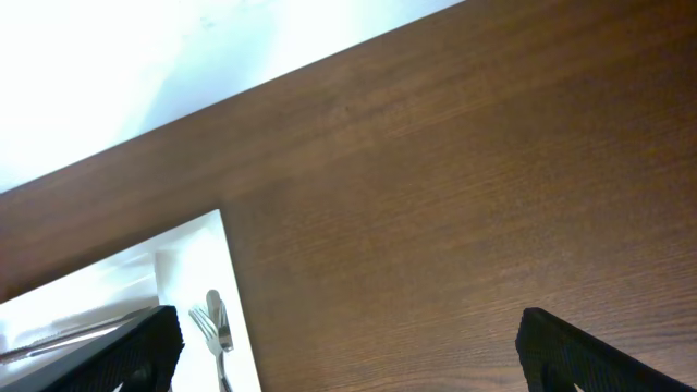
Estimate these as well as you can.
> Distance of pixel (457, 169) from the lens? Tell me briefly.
The camera is 386 mm from pixel (457, 169).
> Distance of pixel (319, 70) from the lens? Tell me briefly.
The camera is 471 mm from pixel (319, 70).
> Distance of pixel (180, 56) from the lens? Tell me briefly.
The camera is 412 mm from pixel (180, 56).
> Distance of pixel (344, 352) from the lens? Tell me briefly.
The camera is 367 mm from pixel (344, 352).
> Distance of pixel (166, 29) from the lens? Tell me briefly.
The camera is 375 mm from pixel (166, 29).
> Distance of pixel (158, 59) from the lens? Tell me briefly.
The camera is 409 mm from pixel (158, 59).
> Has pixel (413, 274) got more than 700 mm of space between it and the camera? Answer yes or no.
no
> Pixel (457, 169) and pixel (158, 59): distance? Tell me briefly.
It's about 366 mm.
